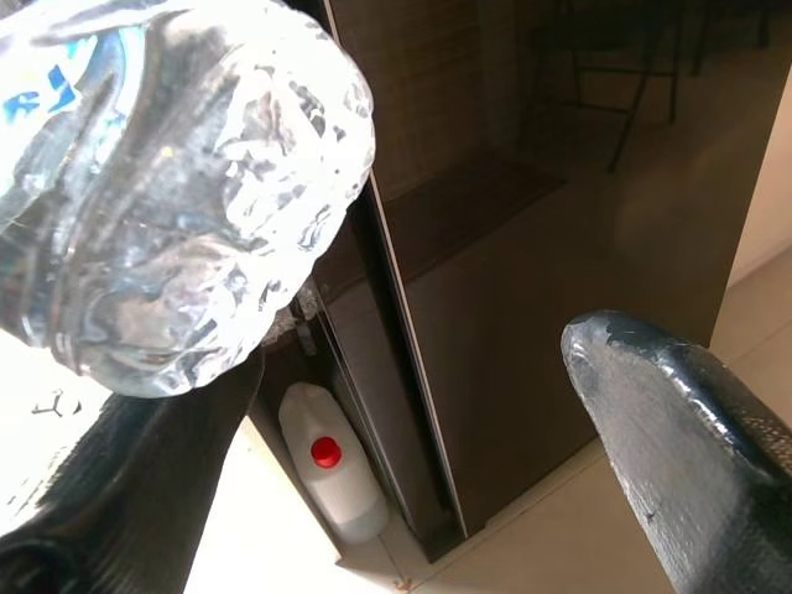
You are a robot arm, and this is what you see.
Estimate the red cap at [326, 452]'s real width, not how big it looks in the image. [cm] Digits only.
Answer:
3.9
Say the depth of the red cap at [326, 452]. [cm] Digits only.
Answer:
68.0
